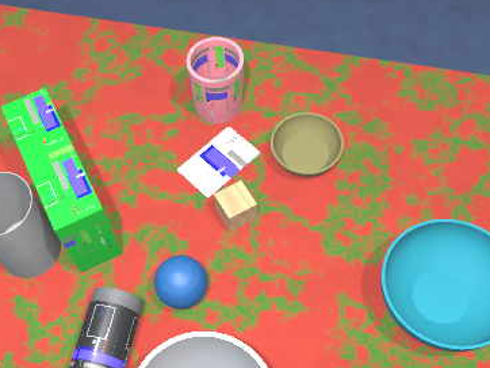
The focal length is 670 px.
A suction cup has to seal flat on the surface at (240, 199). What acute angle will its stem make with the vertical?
0 deg.
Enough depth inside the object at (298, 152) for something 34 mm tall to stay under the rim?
No.
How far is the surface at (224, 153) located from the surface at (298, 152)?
88 mm.
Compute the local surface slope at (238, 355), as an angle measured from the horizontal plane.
81 deg.
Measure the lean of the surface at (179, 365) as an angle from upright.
17 deg.
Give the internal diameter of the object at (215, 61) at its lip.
56 mm.
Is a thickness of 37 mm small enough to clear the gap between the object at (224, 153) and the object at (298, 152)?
No.
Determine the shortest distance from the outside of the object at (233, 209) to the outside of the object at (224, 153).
17 mm.
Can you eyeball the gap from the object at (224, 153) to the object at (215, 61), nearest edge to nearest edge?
8 mm.
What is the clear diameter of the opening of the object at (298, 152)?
77 mm.
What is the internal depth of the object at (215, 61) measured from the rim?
82 mm.
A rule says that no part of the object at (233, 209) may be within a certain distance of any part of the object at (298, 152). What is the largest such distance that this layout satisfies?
51 mm.
